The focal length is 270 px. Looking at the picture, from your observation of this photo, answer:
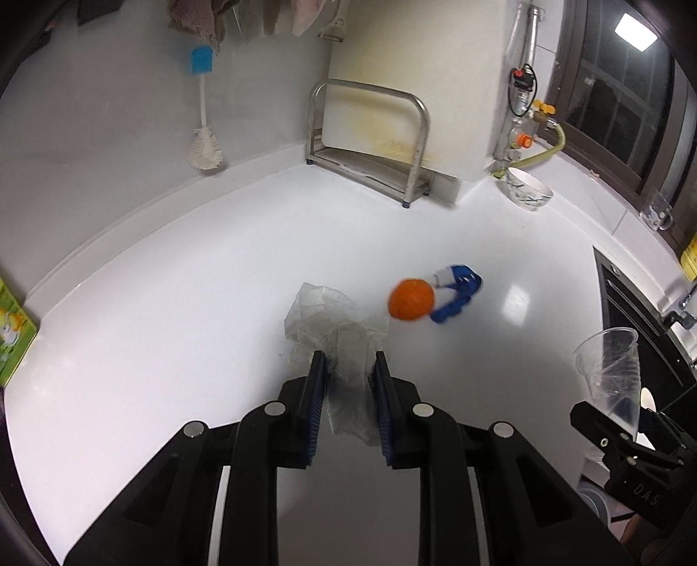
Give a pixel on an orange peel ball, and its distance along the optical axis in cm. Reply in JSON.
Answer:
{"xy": [411, 299], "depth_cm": 23.4}

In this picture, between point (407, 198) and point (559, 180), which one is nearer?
point (407, 198)

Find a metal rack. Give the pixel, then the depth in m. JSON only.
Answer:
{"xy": [419, 160], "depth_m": 0.323}

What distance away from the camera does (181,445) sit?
54 millimetres

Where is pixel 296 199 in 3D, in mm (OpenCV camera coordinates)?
(-76, -135, 367)

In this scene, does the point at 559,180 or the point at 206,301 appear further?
the point at 559,180

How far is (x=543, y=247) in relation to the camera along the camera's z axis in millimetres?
378

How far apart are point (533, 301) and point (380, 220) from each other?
0.233 meters

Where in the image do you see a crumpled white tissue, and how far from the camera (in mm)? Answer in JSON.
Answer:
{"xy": [333, 325], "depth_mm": 137}

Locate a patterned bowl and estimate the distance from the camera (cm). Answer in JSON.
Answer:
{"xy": [528, 190], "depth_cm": 41.8}

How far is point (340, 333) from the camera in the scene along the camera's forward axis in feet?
0.432

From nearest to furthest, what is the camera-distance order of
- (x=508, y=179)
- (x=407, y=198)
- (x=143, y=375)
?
(x=143, y=375) < (x=407, y=198) < (x=508, y=179)

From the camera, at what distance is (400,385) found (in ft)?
0.308

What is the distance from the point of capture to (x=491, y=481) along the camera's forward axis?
50 mm

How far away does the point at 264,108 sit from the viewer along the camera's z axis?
32.3 centimetres

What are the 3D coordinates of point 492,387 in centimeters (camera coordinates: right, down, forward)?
(13.0, 8.6, 20.6)

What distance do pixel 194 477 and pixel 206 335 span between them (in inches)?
7.40

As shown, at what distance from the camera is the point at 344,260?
0.957 feet

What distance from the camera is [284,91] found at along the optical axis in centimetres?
32.5

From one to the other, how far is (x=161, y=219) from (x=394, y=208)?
0.340 m

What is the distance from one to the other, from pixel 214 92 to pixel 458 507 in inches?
16.74

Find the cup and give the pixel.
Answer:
[610,370]

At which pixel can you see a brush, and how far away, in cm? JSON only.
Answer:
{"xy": [204, 131], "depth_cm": 27.0}
